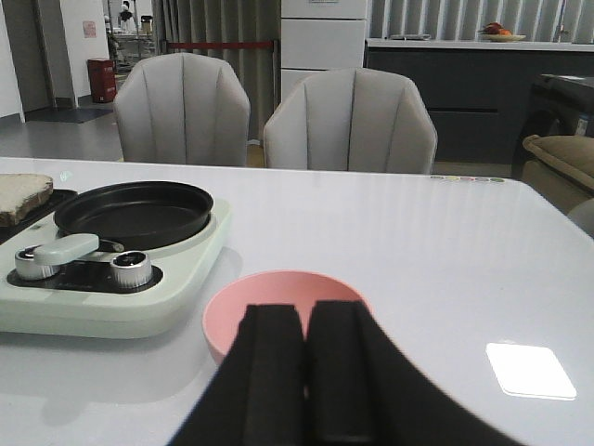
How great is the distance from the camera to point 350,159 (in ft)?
4.40

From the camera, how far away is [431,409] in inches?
2.82

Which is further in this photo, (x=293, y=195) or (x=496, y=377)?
(x=293, y=195)

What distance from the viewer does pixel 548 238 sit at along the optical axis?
0.63 metres

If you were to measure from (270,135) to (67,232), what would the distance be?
0.85m

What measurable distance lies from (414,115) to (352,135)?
19.2 centimetres

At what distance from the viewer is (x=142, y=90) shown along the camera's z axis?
5.490ft

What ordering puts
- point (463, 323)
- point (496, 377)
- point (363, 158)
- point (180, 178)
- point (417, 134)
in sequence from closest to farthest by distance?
1. point (496, 377)
2. point (463, 323)
3. point (180, 178)
4. point (417, 134)
5. point (363, 158)

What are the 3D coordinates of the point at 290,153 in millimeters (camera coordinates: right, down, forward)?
(-10, -166, 1295)

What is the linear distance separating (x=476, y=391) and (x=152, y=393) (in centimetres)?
25.4

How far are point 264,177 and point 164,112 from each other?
1.01 meters

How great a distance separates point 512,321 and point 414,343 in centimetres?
11.2

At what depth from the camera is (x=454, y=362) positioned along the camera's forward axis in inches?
15.59

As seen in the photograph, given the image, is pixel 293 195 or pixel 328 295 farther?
pixel 293 195

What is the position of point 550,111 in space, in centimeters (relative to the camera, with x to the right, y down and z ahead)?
(101.4, -39.6, 182.3)

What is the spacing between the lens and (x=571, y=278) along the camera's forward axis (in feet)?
1.75

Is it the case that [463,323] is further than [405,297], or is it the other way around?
[405,297]

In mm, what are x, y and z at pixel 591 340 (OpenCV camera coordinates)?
(277, 119, 429)

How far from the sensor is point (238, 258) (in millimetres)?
559

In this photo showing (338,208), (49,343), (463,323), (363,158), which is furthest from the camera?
(363,158)

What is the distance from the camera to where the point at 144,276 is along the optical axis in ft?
1.26

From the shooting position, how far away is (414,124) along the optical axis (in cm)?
120.9

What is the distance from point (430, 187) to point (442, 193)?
35 millimetres
